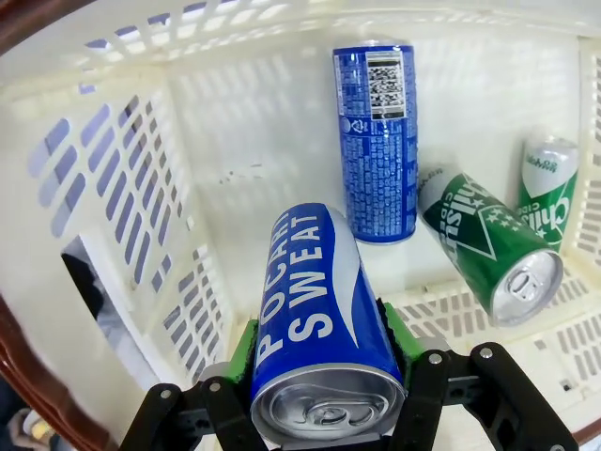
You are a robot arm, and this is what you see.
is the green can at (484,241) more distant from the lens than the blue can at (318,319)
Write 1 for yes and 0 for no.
1
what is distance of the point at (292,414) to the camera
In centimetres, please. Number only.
10.2
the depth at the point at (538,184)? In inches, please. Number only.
9.0
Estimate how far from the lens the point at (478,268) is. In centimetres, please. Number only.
17.1
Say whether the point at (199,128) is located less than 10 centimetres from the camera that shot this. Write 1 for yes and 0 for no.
0
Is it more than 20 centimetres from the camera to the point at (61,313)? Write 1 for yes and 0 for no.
0
